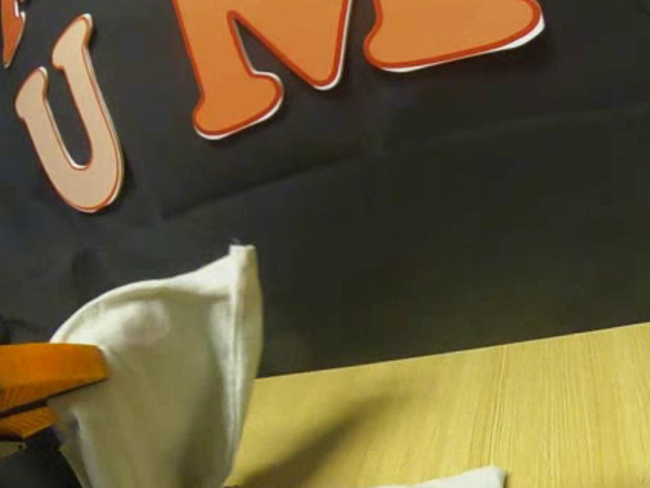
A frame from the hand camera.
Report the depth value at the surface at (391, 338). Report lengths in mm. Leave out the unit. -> 599
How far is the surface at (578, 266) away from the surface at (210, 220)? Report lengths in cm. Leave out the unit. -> 42.8
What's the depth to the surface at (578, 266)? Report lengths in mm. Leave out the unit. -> 451
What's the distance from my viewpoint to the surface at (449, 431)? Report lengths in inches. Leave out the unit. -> 17.1
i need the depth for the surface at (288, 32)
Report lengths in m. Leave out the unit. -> 0.435
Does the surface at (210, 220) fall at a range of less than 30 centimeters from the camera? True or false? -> False.
